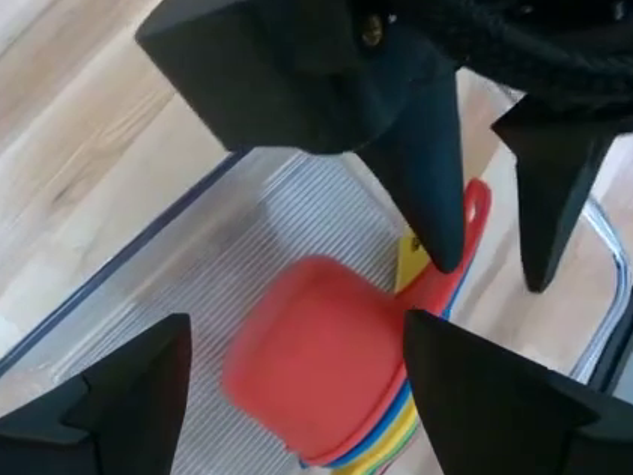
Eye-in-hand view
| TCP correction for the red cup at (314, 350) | Right by 1 cm / down by 5 cm. |
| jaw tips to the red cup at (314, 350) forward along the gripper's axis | 7 cm. |
